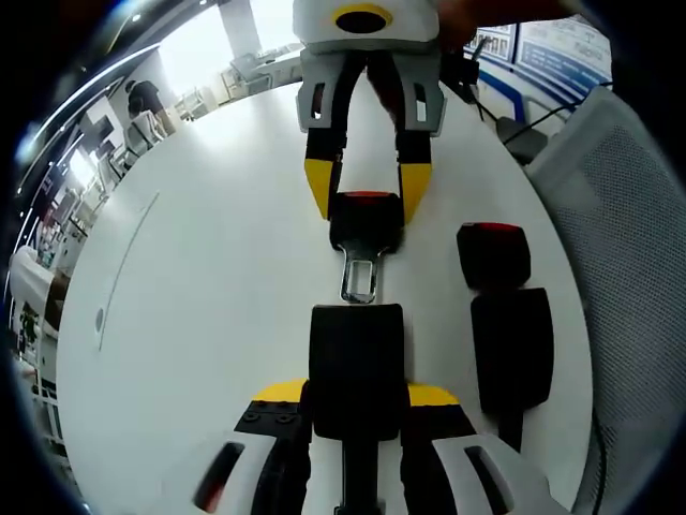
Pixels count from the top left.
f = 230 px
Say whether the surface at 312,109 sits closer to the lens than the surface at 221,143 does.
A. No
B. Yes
B
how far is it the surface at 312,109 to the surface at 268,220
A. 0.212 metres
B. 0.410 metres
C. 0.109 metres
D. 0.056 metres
C
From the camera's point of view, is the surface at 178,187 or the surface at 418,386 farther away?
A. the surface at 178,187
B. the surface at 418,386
A
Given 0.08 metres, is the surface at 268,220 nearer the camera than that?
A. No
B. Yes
A
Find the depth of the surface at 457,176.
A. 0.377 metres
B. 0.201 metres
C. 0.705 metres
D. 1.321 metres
B
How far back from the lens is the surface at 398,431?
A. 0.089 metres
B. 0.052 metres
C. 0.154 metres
A
